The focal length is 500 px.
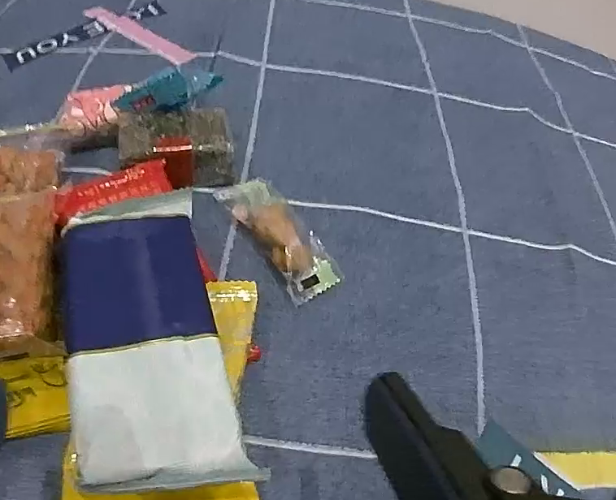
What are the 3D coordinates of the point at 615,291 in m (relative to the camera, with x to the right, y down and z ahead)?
(0.191, 0.025, 0.263)

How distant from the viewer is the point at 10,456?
16.0cm

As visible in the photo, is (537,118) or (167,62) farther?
(537,118)

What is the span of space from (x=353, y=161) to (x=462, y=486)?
23.2 centimetres

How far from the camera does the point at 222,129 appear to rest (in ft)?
0.831

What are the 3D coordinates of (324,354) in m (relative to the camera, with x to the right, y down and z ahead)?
(0.008, 0.045, 0.213)

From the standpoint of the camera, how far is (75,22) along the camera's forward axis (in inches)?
13.84

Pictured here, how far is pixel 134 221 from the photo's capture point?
0.195 meters

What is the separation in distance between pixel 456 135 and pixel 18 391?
292mm

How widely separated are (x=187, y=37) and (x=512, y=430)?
0.336 metres

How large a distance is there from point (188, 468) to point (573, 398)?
7.38 inches

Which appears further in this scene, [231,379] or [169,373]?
[231,379]

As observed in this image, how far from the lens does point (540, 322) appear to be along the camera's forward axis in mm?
241

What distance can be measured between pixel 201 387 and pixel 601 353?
0.213 m

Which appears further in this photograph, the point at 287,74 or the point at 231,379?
the point at 287,74

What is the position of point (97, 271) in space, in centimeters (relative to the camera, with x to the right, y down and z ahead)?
(-7.8, 0.8, 17.6)

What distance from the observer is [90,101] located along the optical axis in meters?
0.255

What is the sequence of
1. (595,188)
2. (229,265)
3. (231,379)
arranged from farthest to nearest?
(595,188) → (229,265) → (231,379)

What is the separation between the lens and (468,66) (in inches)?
14.96

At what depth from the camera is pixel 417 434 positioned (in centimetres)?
9.0

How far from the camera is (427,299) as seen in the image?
0.785ft

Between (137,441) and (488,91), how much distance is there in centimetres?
34.8

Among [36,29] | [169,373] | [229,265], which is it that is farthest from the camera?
[36,29]
